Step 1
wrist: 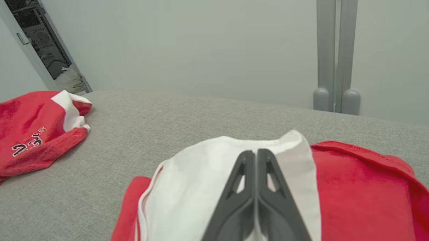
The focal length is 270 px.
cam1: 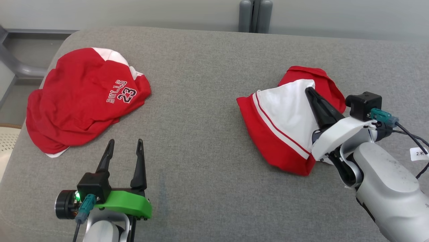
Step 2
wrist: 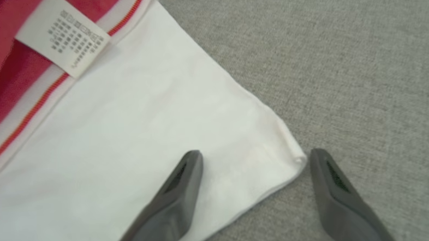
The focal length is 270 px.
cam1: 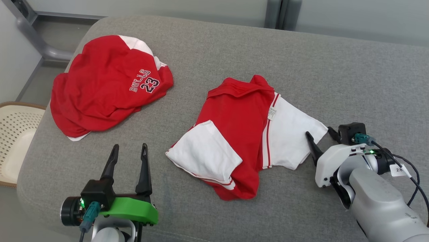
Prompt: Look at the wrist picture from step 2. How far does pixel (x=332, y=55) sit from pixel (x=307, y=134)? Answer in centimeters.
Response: 4.8

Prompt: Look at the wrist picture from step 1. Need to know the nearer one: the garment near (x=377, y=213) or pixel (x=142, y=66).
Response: garment near (x=377, y=213)

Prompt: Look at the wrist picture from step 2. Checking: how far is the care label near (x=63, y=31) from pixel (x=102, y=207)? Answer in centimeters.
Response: 7.9

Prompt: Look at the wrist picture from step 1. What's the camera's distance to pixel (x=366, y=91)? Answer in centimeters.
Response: 56.5

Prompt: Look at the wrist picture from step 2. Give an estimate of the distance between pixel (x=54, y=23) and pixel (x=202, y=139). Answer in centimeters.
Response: 8.1

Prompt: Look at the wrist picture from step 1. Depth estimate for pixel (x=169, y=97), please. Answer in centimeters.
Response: 47.4

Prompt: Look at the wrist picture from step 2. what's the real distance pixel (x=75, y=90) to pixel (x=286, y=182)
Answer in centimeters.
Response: 10.4

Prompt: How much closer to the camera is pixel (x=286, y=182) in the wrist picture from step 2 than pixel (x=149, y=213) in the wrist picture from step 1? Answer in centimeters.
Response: 5.8

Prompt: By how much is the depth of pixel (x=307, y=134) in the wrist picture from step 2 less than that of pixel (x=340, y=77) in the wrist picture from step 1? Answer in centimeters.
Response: 48.0

